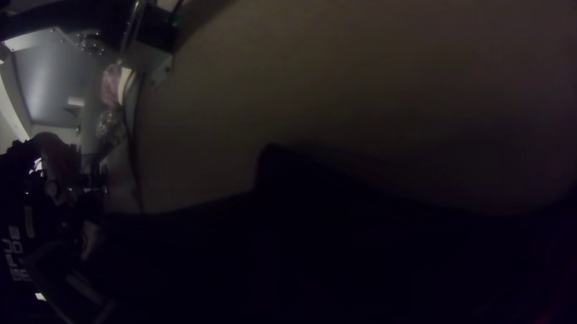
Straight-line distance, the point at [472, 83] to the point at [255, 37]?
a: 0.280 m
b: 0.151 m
b
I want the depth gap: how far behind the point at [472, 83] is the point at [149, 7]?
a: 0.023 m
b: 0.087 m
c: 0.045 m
b
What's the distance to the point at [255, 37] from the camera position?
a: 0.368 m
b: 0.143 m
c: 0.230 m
b
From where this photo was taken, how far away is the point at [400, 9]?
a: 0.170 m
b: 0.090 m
b
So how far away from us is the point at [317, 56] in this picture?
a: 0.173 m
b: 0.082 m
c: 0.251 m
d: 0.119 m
d
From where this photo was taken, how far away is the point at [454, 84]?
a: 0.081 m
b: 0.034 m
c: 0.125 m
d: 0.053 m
a
